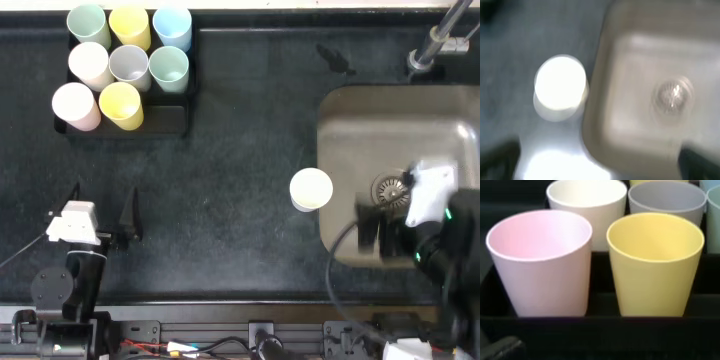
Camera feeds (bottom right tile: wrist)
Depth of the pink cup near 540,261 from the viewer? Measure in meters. 0.248 meters
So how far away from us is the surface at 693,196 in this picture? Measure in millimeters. 345 millimeters
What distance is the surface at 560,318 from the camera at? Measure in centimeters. 26.9 centimeters
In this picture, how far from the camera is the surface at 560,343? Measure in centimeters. 28.5 centimeters
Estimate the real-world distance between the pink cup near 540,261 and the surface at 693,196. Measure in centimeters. 17.6 centimeters
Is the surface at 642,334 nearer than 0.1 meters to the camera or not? no
